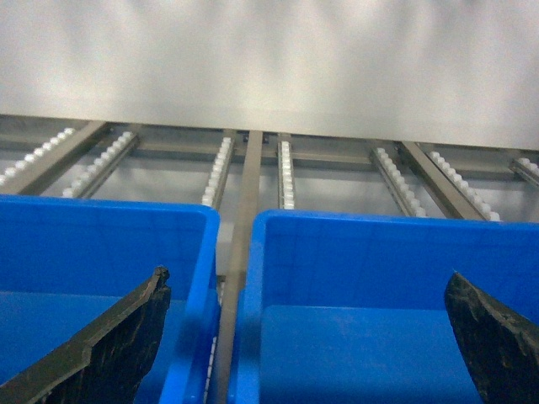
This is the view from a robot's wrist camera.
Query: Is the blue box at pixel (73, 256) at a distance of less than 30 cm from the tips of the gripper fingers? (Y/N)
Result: N
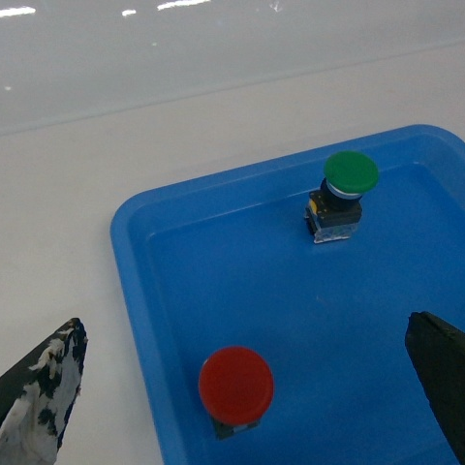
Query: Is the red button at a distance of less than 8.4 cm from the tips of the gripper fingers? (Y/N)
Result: N
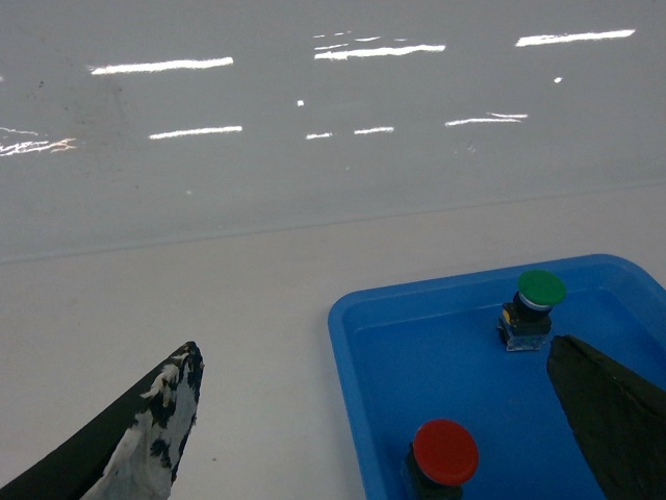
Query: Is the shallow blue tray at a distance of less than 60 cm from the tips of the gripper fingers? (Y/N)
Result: Y
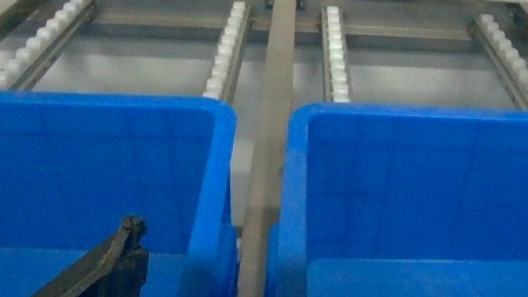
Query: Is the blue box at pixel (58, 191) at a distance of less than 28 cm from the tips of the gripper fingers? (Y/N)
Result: N
